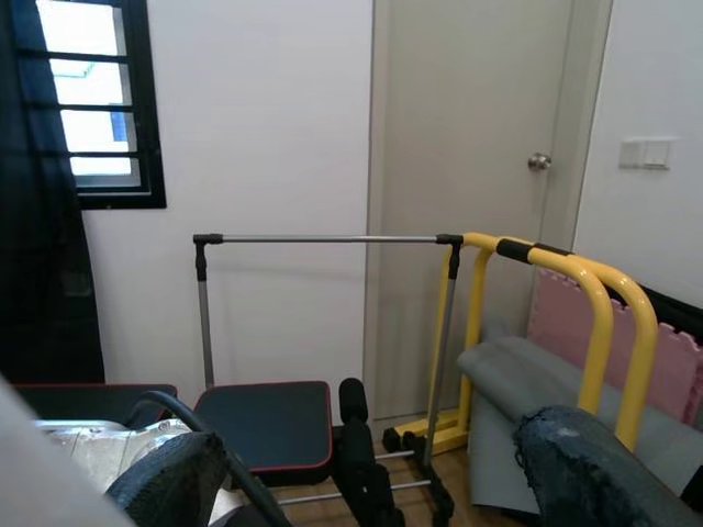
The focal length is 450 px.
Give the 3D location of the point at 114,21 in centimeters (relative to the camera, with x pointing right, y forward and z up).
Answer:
(-53.7, 100.6, 53.8)

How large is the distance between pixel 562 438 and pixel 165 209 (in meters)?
1.221

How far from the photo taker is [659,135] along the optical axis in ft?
3.779

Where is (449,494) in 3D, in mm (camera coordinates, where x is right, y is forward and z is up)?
(242, 1094, -582)

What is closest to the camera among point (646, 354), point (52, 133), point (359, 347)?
point (646, 354)

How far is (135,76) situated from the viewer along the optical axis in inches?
41.16

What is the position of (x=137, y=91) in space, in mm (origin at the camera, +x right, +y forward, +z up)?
(-510, 1058, 398)

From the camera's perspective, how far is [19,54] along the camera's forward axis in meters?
0.958

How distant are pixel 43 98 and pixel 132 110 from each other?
18.1 centimetres

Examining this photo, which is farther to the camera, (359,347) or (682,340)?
(359,347)

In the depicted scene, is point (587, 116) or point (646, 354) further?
point (587, 116)

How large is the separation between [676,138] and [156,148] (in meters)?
1.300

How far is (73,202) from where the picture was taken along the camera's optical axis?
108.2 centimetres

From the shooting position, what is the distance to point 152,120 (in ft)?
3.570

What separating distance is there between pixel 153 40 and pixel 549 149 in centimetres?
112.7

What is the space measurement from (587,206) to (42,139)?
1.519 meters

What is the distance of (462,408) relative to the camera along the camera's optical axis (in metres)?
1.311

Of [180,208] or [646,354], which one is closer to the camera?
[646,354]

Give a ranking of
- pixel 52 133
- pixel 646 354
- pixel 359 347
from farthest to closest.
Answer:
pixel 359 347 → pixel 52 133 → pixel 646 354

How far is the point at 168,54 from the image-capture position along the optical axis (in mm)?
1044

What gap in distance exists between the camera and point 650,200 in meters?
1.178

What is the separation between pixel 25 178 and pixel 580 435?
123.2 centimetres

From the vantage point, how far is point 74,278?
1.099 m
